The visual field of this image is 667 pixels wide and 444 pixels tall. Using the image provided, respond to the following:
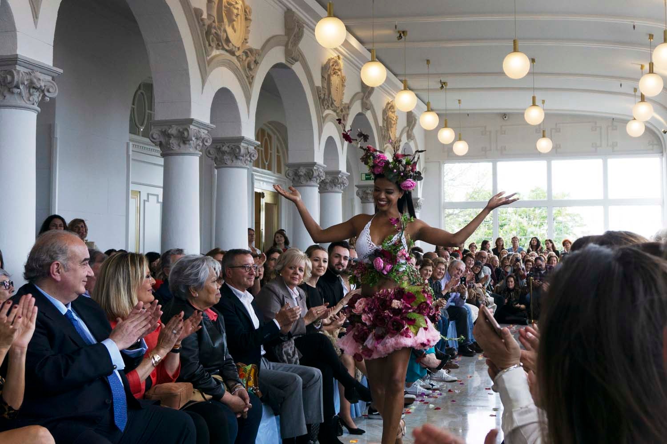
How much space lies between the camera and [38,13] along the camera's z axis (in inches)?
221

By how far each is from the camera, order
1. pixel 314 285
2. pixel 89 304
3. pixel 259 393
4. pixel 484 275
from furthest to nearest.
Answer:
1. pixel 484 275
2. pixel 314 285
3. pixel 259 393
4. pixel 89 304

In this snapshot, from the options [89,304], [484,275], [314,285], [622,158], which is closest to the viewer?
[89,304]

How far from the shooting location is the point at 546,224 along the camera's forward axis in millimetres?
21297

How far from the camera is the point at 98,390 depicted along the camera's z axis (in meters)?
3.12

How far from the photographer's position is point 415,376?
22.0 feet

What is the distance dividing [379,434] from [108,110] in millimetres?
6669

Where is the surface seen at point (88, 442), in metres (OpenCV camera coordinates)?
(-1.00, 0.90, 2.89)

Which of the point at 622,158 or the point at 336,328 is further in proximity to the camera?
the point at 622,158

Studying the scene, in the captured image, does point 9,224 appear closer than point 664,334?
No

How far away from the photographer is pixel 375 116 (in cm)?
1556

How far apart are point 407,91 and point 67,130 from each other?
16.6ft

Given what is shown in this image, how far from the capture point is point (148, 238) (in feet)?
36.8

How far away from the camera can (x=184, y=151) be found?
7957 mm

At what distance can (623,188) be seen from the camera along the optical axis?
68.5ft

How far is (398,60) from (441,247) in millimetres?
4919

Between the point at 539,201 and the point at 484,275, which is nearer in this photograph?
the point at 484,275

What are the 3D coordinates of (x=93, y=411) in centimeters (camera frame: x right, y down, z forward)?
(-104, 82, 305)

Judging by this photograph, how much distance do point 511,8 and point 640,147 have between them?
1086 centimetres

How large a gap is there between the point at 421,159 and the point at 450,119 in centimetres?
159

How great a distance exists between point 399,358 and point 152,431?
5.44ft

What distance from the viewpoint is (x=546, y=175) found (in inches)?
837

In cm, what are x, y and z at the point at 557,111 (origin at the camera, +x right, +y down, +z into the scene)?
(640, -315, 2016)
